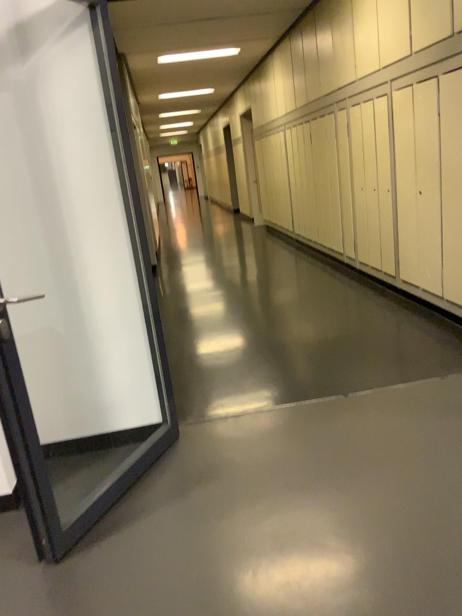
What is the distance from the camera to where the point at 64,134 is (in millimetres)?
2389

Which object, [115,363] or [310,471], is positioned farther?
[115,363]

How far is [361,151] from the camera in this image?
4.85m

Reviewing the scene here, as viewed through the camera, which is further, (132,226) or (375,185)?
(375,185)

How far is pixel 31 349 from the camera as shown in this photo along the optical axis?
2623 mm

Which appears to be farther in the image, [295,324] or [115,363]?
[295,324]

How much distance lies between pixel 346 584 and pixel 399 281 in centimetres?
331

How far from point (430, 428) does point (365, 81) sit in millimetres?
3210

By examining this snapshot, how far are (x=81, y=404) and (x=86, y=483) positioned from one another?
0.49 m

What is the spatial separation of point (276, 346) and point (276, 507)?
193cm

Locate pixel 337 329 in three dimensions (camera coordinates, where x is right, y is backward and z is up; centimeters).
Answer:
(87, -414, -23)

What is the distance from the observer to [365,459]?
2383mm

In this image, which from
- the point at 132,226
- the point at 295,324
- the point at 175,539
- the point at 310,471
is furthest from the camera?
the point at 295,324

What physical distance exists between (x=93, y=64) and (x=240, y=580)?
7.26ft

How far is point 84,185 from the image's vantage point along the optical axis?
2.45 m

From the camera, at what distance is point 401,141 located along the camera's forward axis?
13.6 ft

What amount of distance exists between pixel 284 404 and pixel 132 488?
3.34 feet

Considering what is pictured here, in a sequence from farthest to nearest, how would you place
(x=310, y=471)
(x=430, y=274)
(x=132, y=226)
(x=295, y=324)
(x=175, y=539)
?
(x=295, y=324), (x=430, y=274), (x=132, y=226), (x=310, y=471), (x=175, y=539)

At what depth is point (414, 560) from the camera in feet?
5.83

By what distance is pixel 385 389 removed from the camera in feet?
9.96

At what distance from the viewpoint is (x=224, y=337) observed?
14.5ft

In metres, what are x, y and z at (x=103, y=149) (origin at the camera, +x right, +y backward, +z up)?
(-0.60, -2.42, 0.72)

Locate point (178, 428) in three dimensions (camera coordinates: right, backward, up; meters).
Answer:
(-0.29, -2.89, -0.72)
